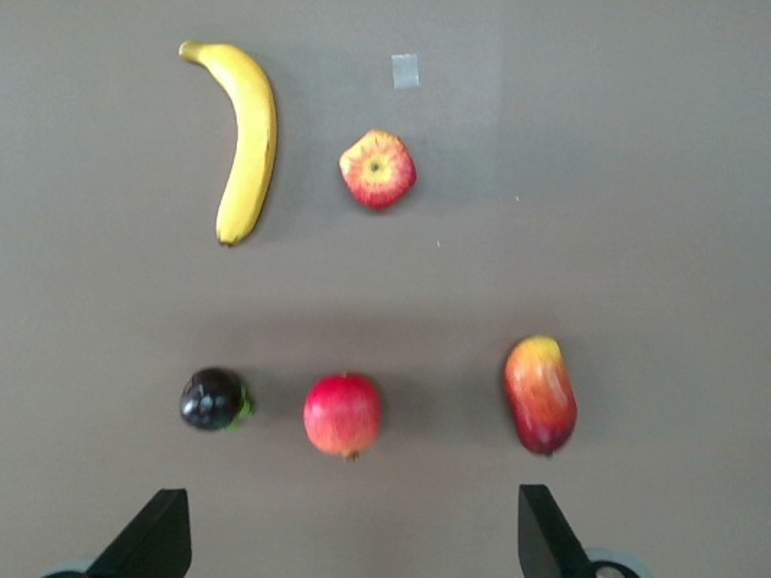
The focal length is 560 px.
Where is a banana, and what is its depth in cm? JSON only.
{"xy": [236, 71], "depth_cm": 50.3}
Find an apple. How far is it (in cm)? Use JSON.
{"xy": [377, 166], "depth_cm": 49.0}
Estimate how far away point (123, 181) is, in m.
0.551
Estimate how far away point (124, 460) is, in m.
0.607
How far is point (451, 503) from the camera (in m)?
0.616
